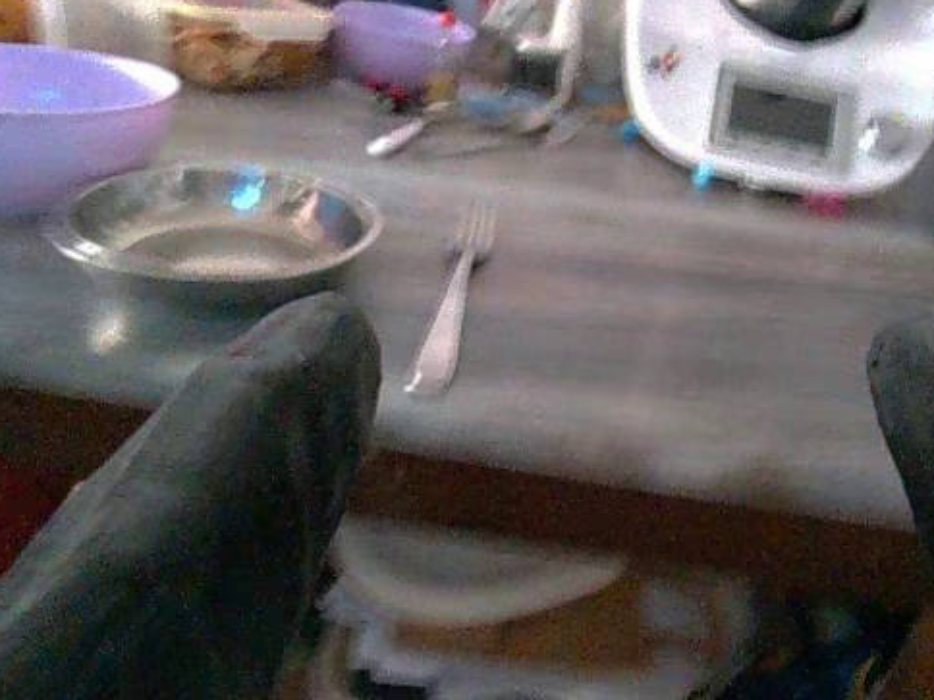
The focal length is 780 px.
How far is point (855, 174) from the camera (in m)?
0.639
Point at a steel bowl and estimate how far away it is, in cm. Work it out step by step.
Pixel: (215, 224)
Edges: (69, 203), (352, 260)
Size in the image = sqrt((352 - 69)^2 + (260 - 203)^2) = 289 px
Real size ≈ 13.4 cm
Distance from the camera = focal length * real size / size in the image = 780 * 13.4 / 289 = 36.2 cm
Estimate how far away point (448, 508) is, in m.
0.313
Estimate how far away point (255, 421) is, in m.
0.069
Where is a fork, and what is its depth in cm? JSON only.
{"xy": [448, 301], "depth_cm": 37.9}
